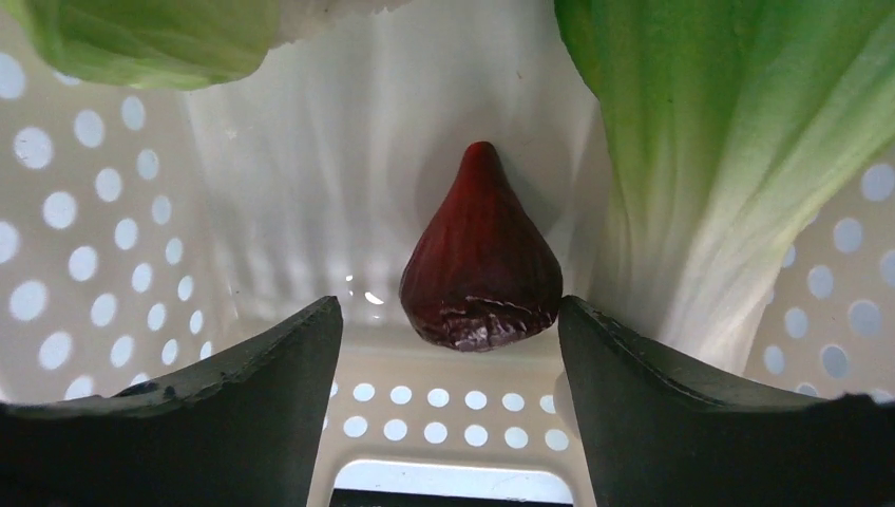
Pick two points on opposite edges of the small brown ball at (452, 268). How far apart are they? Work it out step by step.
Actual size: about 4.6 cm
Edges: (400, 297), (533, 223)
Apparent size = sqrt((533 - 400)^2 + (297 - 223)^2) = 152 px
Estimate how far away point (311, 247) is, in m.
0.169
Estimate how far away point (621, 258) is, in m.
0.119
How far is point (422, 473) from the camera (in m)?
0.154
